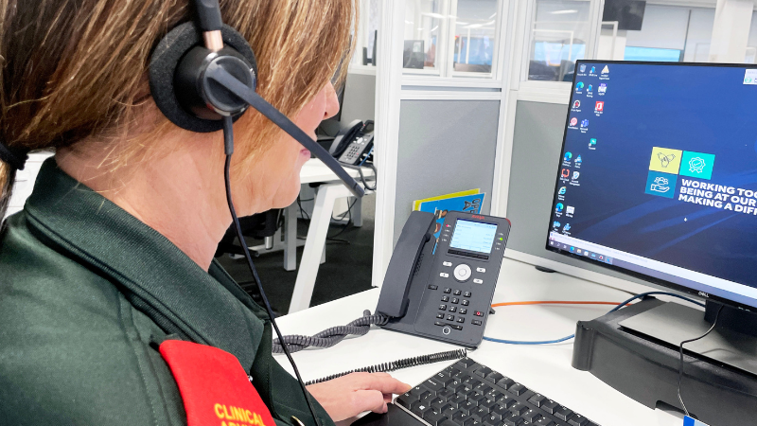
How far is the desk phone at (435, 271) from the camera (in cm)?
88.5
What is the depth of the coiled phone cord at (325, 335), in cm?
82.0
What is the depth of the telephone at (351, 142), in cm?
243.6
